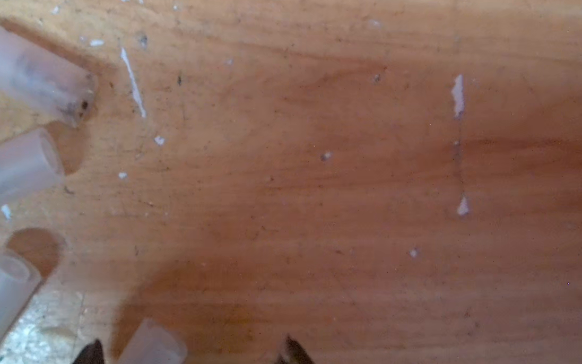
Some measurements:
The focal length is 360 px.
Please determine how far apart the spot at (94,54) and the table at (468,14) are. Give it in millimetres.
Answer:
122 millimetres.
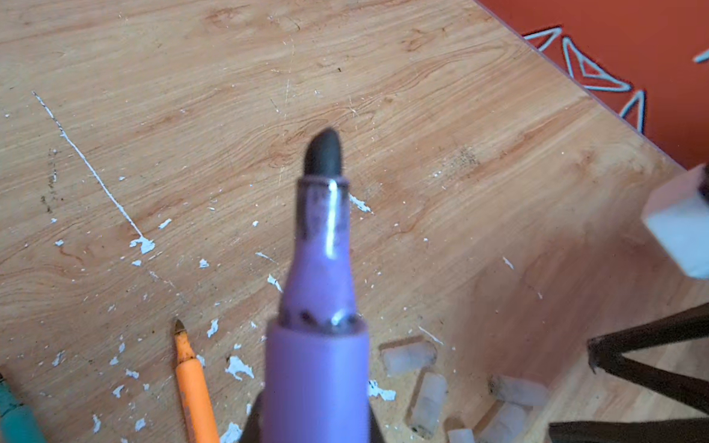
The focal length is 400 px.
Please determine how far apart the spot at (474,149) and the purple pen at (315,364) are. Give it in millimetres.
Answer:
411 millimetres.
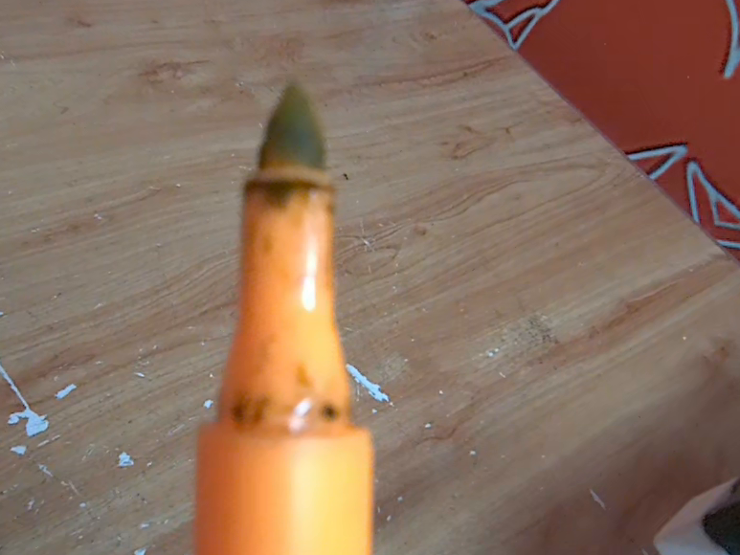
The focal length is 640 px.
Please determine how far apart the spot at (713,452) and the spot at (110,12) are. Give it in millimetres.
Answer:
496 millimetres.
